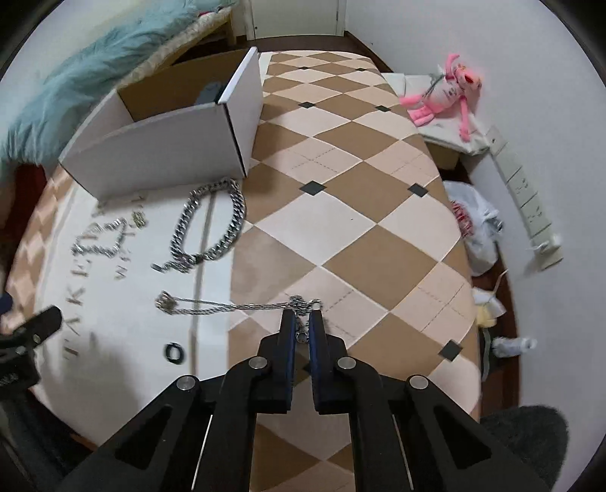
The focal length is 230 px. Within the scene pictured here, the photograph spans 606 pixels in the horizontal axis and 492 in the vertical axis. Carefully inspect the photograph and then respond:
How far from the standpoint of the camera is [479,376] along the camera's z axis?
0.11 metres

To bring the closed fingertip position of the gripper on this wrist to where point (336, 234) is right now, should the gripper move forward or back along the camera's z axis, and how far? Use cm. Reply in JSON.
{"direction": "forward", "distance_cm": 2.1}

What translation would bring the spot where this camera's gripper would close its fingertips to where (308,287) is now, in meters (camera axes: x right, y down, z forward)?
(0.003, -0.019, 0.008)

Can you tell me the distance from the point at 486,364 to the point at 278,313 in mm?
692

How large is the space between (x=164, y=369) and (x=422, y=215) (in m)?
0.21

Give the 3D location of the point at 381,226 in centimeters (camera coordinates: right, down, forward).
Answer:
(5.5, -2.1, 15.1)

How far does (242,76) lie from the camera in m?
0.12

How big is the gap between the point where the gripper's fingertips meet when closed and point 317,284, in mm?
24

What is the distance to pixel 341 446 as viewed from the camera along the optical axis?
100 mm

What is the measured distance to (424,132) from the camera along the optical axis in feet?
1.80

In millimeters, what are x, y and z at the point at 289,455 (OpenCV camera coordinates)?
(-7, 114, 98)

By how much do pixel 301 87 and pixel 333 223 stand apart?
0.648 feet

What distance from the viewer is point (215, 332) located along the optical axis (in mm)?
128

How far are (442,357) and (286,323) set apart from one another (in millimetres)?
101

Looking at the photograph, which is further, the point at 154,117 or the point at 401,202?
the point at 401,202

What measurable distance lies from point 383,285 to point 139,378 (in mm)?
173

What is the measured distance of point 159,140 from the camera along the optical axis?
0.404 feet

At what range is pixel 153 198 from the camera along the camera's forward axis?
16.8 centimetres

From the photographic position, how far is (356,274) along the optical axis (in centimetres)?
13.9

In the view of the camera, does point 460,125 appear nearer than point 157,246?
No

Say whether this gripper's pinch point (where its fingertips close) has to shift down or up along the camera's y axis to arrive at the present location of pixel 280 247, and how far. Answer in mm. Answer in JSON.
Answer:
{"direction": "up", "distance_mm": 43}

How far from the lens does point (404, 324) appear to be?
127 mm

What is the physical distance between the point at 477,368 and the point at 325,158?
195 millimetres

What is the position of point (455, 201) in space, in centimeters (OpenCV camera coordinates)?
(40.2, -14.7, 50.2)

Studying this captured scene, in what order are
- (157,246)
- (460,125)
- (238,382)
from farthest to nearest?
1. (460,125)
2. (157,246)
3. (238,382)

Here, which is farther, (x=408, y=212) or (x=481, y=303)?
(x=481, y=303)

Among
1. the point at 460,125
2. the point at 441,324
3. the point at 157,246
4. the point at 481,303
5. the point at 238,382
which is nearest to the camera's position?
the point at 238,382
